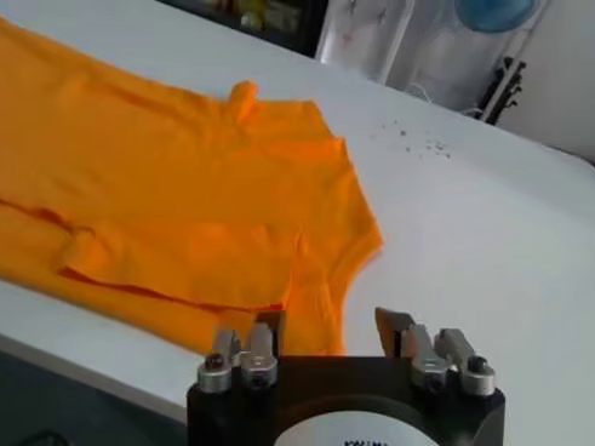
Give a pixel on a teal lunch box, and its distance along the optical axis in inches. not in the image
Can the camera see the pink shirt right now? nope
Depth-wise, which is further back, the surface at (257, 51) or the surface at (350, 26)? the surface at (350, 26)
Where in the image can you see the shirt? (141, 182)
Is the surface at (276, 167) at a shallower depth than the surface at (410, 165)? yep
